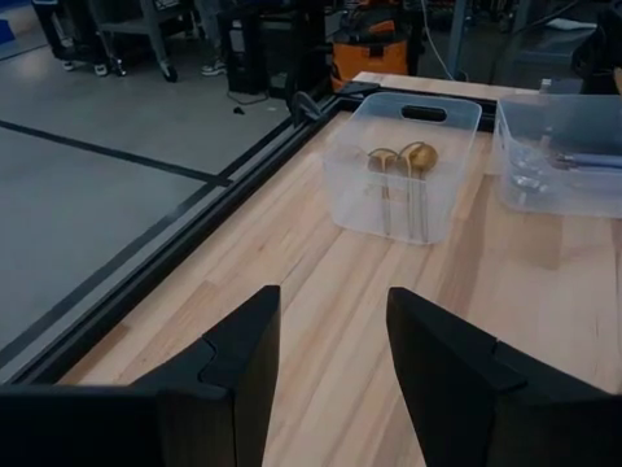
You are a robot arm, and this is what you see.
Of the two, the surface at <112, 114> and the surface at <393, 170>, which one is farther back?
the surface at <112, 114>
If I'm looking through this camera, how far away is the surface at <515, 186>? Give it in centimetres.
45.8 cm
What's the camera's distance to the surface at <302, 197>? Give it in centimetres.
51.2 cm
Is the surface at <315, 232> nearer the camera than the surface at <53, 42>, or is it the reverse?
the surface at <315, 232>
